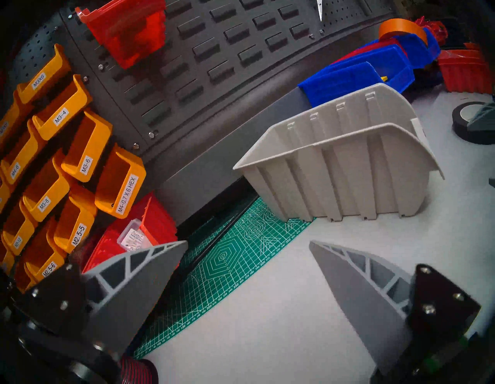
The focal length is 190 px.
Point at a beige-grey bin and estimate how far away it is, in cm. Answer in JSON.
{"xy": [353, 155], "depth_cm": 17.7}
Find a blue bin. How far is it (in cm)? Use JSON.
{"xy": [361, 71], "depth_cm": 24.1}
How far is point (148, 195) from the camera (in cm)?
31.9
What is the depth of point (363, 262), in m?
0.077
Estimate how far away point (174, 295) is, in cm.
31.7
